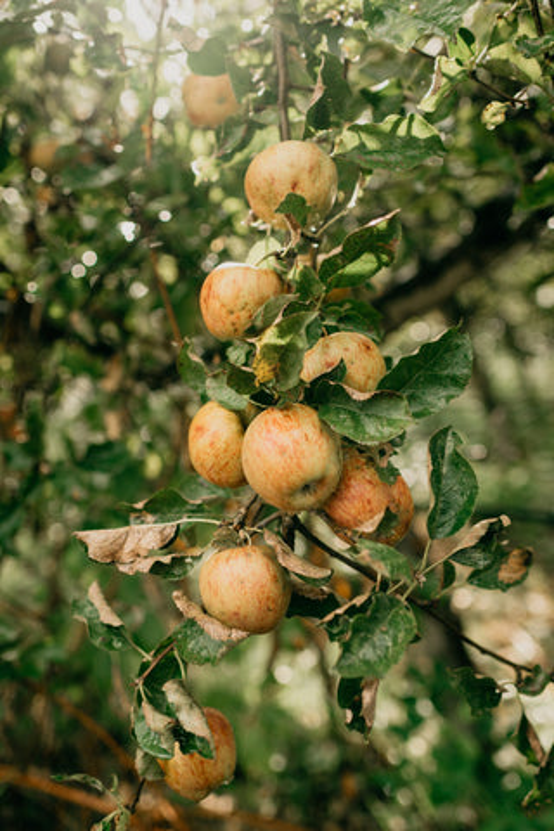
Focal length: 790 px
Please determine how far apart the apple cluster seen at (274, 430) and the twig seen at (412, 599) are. 6.0 in
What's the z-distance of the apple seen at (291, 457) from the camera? 18.3 in
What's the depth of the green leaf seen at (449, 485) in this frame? 20.7 in
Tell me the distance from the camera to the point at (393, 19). 20.3 in
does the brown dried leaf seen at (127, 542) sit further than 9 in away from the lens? yes
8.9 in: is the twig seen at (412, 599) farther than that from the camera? yes
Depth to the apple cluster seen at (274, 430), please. 18.9 in
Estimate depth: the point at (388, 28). 20.3 in
